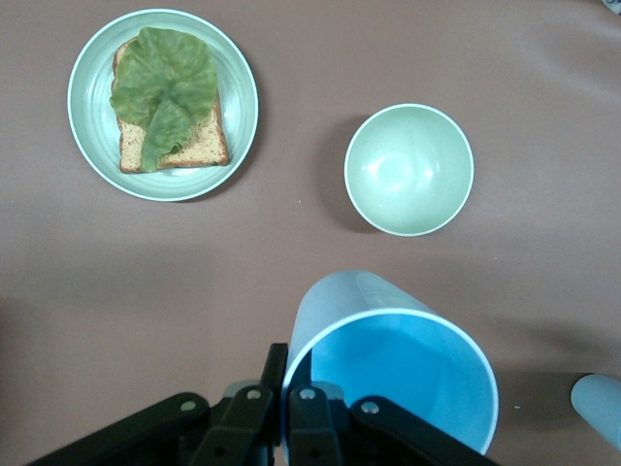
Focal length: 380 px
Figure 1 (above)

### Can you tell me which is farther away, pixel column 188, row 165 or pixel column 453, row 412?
pixel column 188, row 165

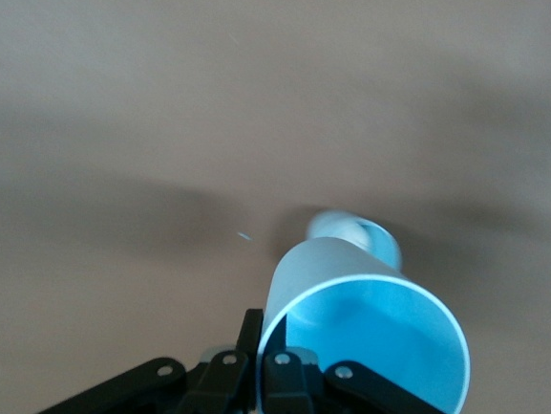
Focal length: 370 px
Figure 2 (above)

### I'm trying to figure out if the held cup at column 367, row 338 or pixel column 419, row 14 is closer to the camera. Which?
held cup at column 367, row 338

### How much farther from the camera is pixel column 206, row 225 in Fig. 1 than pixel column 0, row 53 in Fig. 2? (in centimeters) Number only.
9.2

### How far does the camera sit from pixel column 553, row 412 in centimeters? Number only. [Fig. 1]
47.7

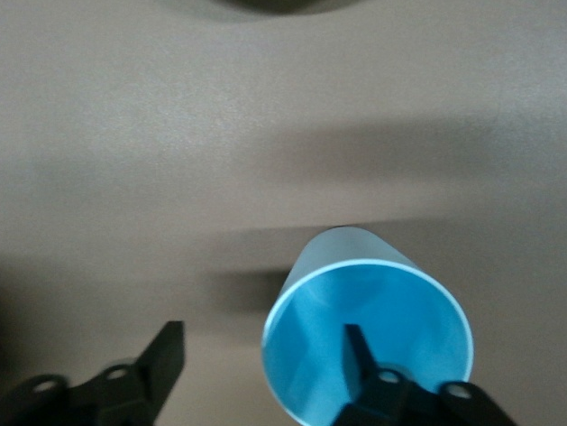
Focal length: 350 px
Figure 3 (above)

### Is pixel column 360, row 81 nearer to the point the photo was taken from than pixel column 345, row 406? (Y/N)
N

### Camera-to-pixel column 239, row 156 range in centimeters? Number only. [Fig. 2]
37.2

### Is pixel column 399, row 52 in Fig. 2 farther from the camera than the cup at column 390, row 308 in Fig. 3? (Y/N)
Y

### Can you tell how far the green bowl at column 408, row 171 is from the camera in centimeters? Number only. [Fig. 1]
42.9

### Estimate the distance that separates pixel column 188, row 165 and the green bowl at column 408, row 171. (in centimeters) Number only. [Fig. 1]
24.6

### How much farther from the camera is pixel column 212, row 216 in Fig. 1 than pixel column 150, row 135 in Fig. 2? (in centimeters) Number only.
6.9

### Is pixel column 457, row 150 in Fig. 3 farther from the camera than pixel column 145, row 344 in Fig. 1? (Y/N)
N

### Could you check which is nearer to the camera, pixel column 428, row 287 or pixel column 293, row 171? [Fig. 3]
pixel column 428, row 287

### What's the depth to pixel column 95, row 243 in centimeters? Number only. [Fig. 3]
21.6

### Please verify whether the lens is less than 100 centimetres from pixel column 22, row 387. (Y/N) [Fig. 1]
Y

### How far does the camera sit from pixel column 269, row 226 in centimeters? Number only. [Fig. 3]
20.5

